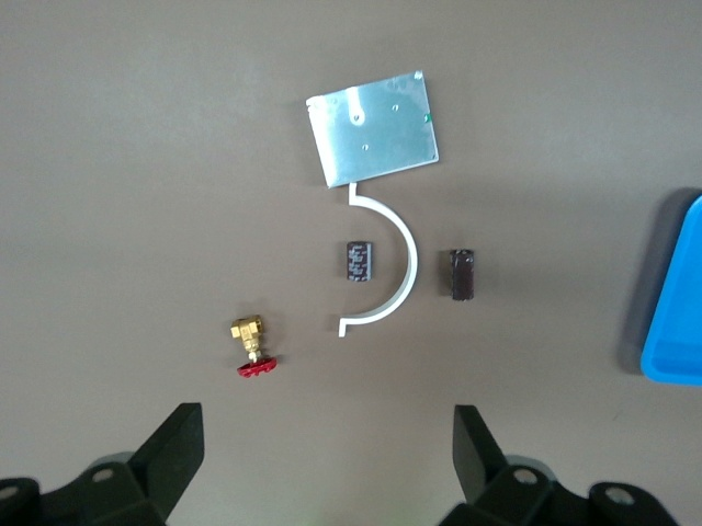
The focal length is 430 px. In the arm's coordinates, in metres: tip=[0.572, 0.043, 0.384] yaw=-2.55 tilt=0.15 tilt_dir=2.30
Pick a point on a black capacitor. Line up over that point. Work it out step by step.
Black capacitor: at (357, 262)
Where the gripper would land: (339, 244)
Offset right in the picture ≈ 0.021 m
Offset up in the picture ≈ -0.018 m
Picture right, in the arm's axes = (cos(yaw), sin(yaw)) = (cos(-2.55), sin(-2.55)) = (-0.830, -0.558)
Picture up, in the arm's axes = (-sin(yaw), cos(yaw)) = (0.558, -0.830)
Move = offset right × picture right + offset up × picture up = 0.021 × (-0.830, -0.558) + (-0.018) × (0.558, -0.830) = (-0.027, 0.003) m
Target = tip + move = (0.572, 0.043) + (-0.027, 0.003) = (0.545, 0.046) m
Distance to move = √((-0.027)² + 0.003²) = 0.027 m
Lined up before the move (within 0.02 m)? 0.027 ≥ 0.02, so no
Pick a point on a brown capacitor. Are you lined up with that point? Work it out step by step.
Brown capacitor: at (462, 273)
Where the gripper would land: (339, 244)
Offset right in the picture ≈ 0.152 m
Offset up in the picture ≈ -0.034 m
Picture right, in the arm's axes = (cos(yaw), sin(yaw)) = (cos(-2.55), sin(-2.55)) = (-0.830, -0.558)
Picture up, in the arm's axes = (-sin(yaw), cos(yaw)) = (0.558, -0.830)
Move = offset right × picture right + offset up × picture up = 0.152 × (-0.830, -0.558) + (-0.034) × (0.558, -0.830) = (-0.145, -0.057) m
Target = tip + move = (0.572, 0.043) + (-0.145, -0.057) = (0.427, -0.014) m
Distance to move = √((-0.145)² + (-0.057)²) = 0.156 m
Lined up (within 0.02 m)? 0.156 ≥ 0.02, so no
